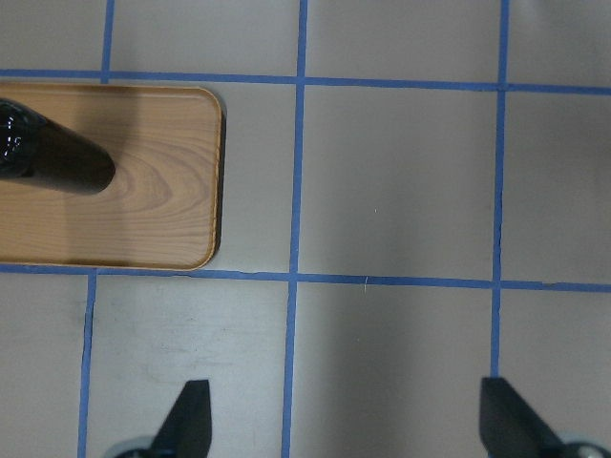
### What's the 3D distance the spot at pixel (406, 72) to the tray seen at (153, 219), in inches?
14.0 inches

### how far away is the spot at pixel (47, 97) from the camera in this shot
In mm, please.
542 millimeters

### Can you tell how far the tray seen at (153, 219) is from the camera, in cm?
53.3 centimeters

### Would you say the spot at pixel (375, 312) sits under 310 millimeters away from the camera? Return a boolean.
False

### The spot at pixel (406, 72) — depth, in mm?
538 millimeters

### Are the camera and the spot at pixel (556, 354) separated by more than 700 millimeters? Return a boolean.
False

